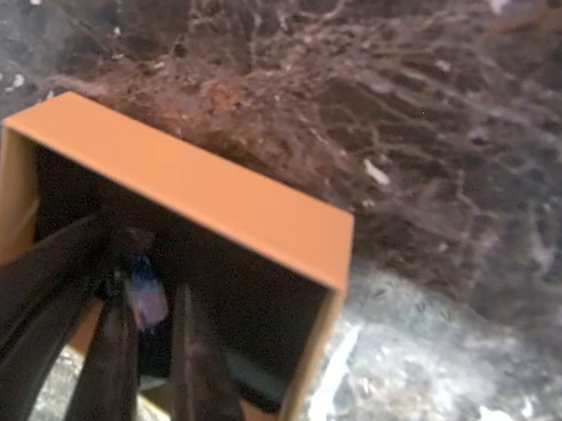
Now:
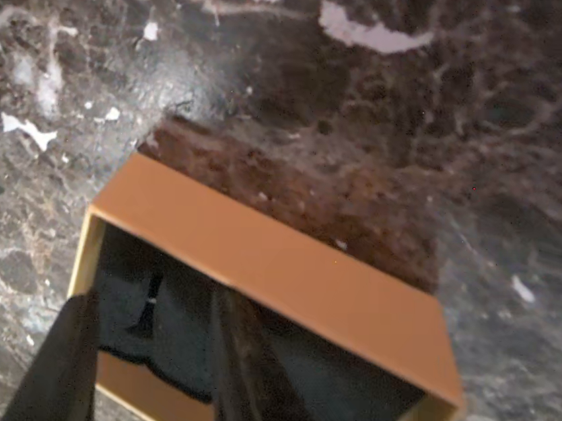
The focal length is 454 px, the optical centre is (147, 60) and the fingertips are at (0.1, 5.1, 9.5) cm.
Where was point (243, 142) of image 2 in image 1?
[122, 81]
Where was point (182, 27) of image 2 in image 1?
out of view
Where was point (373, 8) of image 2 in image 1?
out of view
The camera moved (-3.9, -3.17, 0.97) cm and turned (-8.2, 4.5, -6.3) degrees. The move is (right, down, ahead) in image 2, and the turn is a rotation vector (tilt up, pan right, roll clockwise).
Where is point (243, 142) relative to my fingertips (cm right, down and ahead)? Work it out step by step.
Match in image 1: (122, 81)
Lens distortion: small
With the camera's turn undone = (122, 81) rotated by (8.2, -4.5, 6.3) degrees = (87, 11)
Disparity in x = 87 - 243 = -156 px
Pixels from centre = 87 - 147 = -60 px
Depth = (focal length · move right - pixels from centre · move ahead) / disparity = (454 · (-3.9) - (-60) · 0.97) / (-156) = (-1770.6 - (-58.2)) / (-156) = -1712.4 / (-156) = 11.0 cm
Right of the camera = (x - centre x) · depth / focal length = (243 - 147) · 11.0 / 454 = 2.3 cm
Down from the camera = (y - centre y) · depth / focal length = (142 - 60) · 11.0 / 454 = 2.0 cm
From the fingertips = (right, down, depth) - fingertips = (2.3, 2.0, 11.0) - (0.1, 5.1, 9.5) = (2.2, -3.1, 1.5) cm
Between the fingers? no
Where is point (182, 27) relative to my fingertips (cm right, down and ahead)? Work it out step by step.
Match in image 1: out of view, so can't triangulate
Estimated depth ≈ 10.7 cm
Right of the camera = (x - centre x) · depth / focal length = (182 - 147) · 10.7 / 454 = 0.8 cm
Down from the camera = (y - centre y) · depth / focal length = (27 - 60) · 10.7 / 454 = -0.8 cm
From the fingertips = (right, down, depth) - fingertips = (0.8, -0.8, 10.7) - (0.1, 5.1, 9.5) = (0.7, -5.9, 1.2) cm
Between the fingers? no
